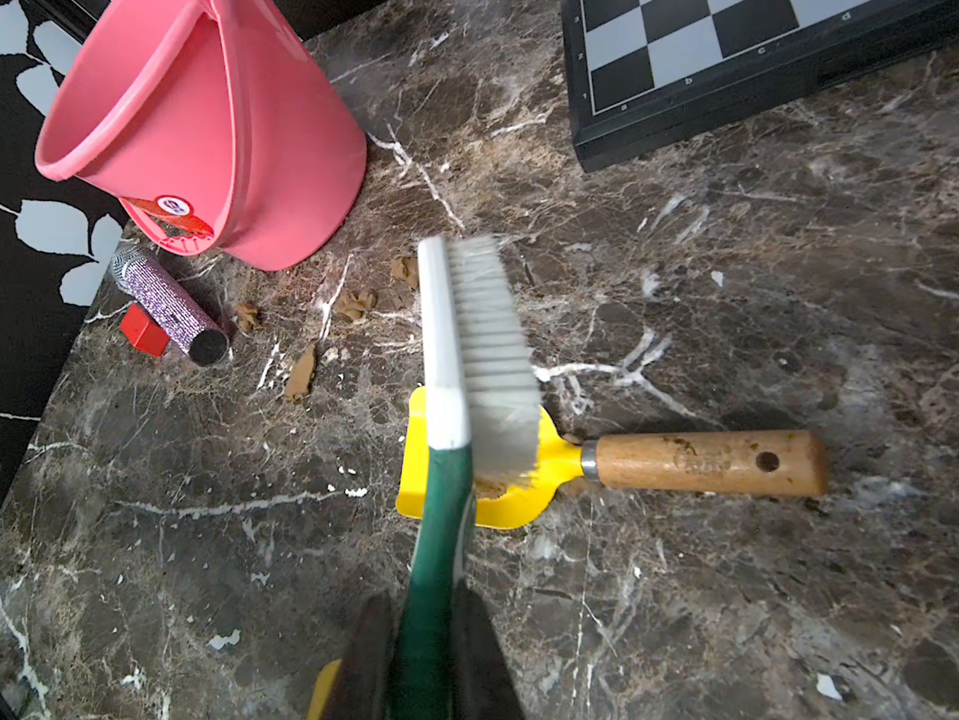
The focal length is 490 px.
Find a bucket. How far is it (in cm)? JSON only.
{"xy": [267, 134], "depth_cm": 33.8}
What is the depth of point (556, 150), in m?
0.325
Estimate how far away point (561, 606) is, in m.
0.229
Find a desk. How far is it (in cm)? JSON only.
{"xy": [784, 278], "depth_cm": 22.6}
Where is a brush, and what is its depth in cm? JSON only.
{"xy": [442, 338], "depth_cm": 12.7}
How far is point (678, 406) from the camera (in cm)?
23.2
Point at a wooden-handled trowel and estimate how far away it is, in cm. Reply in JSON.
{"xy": [708, 465], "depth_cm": 19.1}
